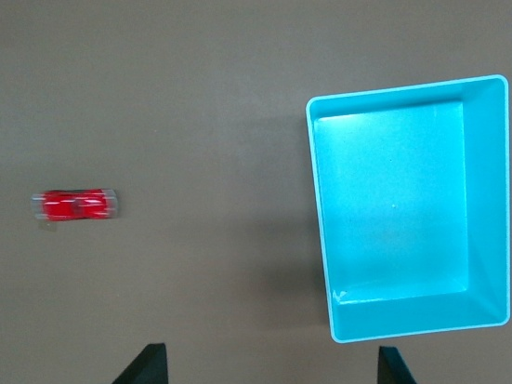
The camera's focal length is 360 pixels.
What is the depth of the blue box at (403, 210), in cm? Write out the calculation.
Physical span ≈ 25.6 cm
Edge pixels: (319, 220), (508, 198)
Apparent span = √((508 - 319)² + (220 - 198)²) = 190 px
Distance from the camera = focal length × physical span / apparent span = 360 × 25.6 / 190 = 48.5 cm
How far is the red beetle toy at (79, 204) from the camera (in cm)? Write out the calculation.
Physical span ≈ 13.7 cm
Edge pixels: (32, 206), (117, 203)
Apparent span = √((117 - 32)² + (206 - 203)²) = 85 px
Distance from the camera = focal length × physical span / apparent span = 360 × 13.7 / 85 = 58.0 cm
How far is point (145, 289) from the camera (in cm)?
57.6
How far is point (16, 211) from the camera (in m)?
0.555
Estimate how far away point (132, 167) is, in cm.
54.2
